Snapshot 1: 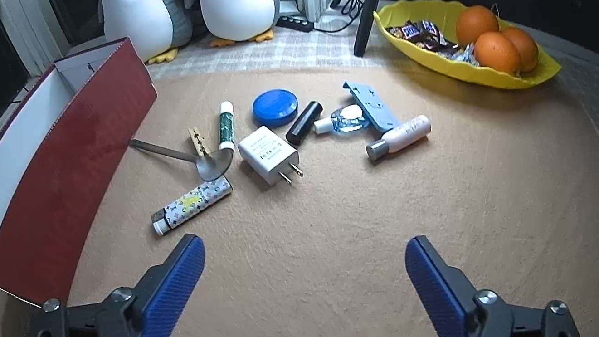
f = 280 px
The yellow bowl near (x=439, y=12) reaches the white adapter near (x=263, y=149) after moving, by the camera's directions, 26 cm to the left, 24 cm down and 14 cm back.
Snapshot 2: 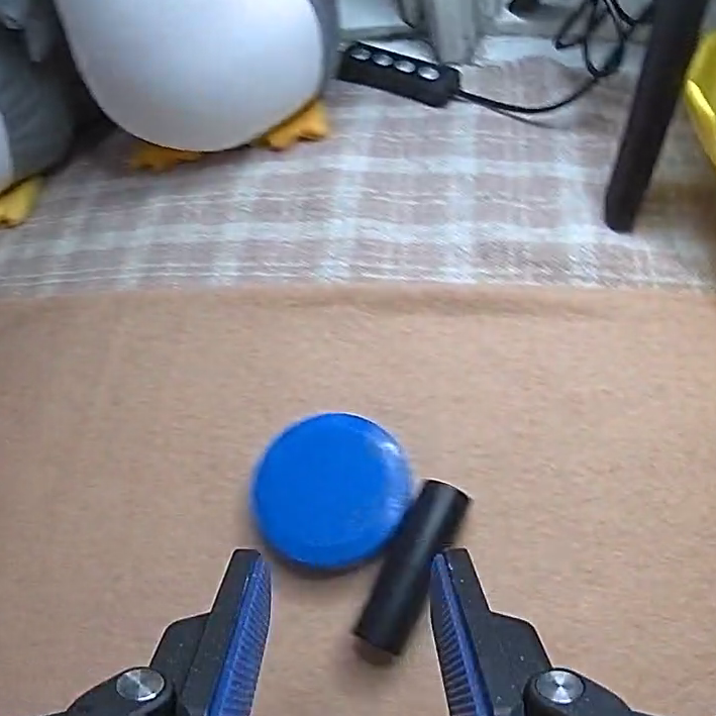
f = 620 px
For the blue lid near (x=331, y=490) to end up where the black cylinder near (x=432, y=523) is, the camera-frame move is 3 cm to the right, 1 cm down and 1 cm back.
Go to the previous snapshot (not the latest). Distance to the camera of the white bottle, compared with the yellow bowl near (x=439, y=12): closer.
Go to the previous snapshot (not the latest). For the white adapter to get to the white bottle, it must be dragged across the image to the right.
